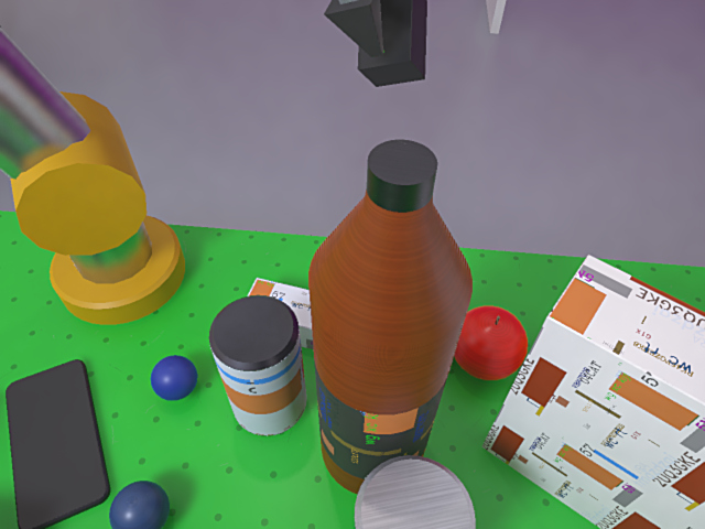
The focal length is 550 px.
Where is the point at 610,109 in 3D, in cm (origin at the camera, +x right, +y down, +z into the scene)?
(95.7, -57.3, 205.1)

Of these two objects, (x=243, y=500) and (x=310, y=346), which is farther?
(x=310, y=346)

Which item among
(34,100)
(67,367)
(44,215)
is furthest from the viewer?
(67,367)

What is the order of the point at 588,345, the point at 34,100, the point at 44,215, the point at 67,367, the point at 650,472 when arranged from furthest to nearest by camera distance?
the point at 67,367 > the point at 44,215 > the point at 34,100 > the point at 650,472 > the point at 588,345

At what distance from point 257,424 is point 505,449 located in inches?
8.04

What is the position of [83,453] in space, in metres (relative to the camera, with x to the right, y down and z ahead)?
(-0.223, 0.157, 0.459)

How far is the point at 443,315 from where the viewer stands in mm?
271

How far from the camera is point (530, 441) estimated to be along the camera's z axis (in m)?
0.42

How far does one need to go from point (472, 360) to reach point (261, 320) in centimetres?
19.1

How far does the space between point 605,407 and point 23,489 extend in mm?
438

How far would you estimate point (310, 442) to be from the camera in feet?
1.56

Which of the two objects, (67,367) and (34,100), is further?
(67,367)

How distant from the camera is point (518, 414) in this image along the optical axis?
16.05 inches

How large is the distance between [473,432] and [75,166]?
0.39m

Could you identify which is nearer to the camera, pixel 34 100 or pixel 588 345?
pixel 588 345

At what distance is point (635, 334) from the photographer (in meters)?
0.32

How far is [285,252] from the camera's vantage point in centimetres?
61.3

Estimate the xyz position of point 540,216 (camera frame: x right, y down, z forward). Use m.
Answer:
(0.573, -0.146, 1.690)

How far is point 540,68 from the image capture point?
7.291ft

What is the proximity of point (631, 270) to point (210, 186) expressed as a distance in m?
1.40

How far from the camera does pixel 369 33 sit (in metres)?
0.46

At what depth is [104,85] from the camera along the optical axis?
2.10 meters

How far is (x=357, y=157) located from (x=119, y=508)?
61.53 inches
